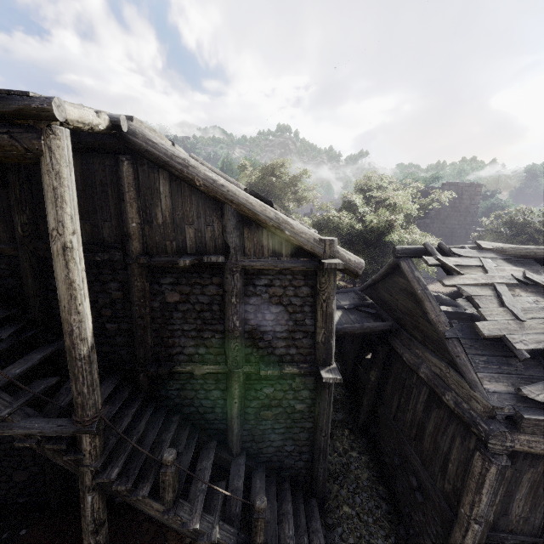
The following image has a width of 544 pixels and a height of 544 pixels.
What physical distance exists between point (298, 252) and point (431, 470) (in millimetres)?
6706

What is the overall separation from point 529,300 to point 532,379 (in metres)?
2.40

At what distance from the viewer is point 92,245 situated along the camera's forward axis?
655 cm

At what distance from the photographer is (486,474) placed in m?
5.61

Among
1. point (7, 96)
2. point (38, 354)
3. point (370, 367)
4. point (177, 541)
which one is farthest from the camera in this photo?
point (370, 367)

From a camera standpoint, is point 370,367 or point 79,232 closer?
point 79,232

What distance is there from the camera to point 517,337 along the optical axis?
6.46 meters

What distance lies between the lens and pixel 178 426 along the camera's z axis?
747 centimetres

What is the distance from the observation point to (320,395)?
754cm

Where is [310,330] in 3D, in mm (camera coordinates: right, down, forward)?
(1040, 1565, 7312)

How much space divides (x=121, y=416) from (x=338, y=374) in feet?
17.5

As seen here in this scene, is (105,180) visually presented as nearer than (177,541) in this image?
Yes

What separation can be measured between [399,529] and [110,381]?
9.15m

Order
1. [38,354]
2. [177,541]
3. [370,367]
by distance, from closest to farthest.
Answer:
[38,354]
[177,541]
[370,367]

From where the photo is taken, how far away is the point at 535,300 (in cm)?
766

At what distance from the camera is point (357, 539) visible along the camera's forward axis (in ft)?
25.5

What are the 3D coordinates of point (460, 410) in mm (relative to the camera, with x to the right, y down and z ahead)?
(4421, 3243, 6387)

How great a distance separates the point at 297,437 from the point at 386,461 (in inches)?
148

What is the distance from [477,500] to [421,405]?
229 centimetres

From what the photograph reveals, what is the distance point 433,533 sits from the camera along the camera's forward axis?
680 centimetres

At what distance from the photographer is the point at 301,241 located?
264 inches

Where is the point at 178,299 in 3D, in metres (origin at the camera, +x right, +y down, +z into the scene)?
(-2.41, 0.71, 6.96)

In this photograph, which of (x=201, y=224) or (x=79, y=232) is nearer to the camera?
(x=79, y=232)
